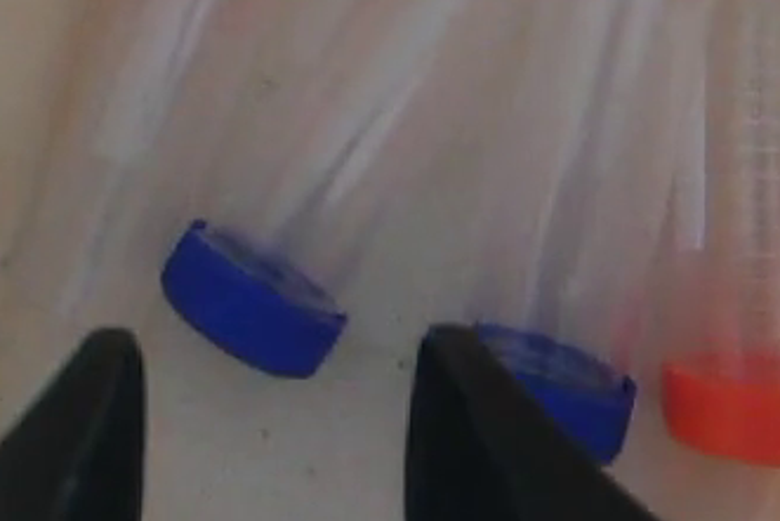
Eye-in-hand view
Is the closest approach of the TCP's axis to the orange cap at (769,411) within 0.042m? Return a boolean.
False
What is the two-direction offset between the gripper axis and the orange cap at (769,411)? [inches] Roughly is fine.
3in right, then 2in down
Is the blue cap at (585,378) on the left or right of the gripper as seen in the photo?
Right
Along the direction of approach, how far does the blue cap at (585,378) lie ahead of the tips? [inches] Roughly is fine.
Around 3in
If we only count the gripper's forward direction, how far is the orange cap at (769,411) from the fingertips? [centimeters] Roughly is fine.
Around 6cm
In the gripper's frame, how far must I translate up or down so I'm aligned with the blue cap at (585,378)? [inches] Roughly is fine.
2in down
